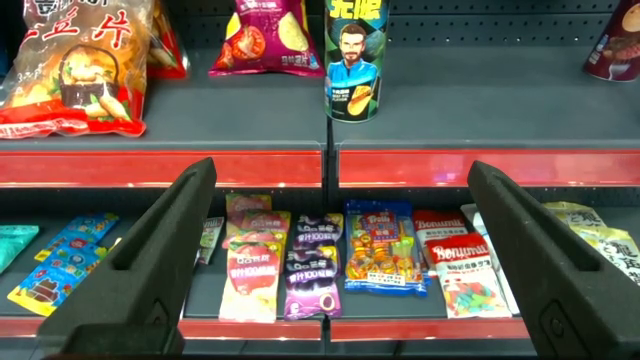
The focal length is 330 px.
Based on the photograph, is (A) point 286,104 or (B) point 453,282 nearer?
(A) point 286,104

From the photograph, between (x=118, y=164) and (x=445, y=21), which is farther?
(x=445, y=21)

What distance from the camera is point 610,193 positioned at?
0.809 metres

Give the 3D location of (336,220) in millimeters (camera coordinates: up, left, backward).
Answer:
(-82, -37, -755)

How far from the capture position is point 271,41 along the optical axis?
1.481 feet

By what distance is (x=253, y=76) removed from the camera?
1.573 feet

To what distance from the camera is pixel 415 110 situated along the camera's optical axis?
400 millimetres

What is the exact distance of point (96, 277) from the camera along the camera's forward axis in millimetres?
75

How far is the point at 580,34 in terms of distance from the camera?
0.547m

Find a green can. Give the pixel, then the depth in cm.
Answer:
(354, 55), 33.1 cm

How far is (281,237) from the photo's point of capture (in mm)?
712

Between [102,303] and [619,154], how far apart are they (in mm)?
452

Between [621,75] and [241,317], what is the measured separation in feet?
2.343

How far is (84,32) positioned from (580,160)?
55.7cm

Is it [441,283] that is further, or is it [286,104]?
[441,283]

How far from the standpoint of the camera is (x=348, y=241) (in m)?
0.703

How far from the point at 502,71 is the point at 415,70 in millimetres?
129

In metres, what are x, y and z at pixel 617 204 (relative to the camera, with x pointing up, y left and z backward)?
(-0.049, -0.740, -0.820)
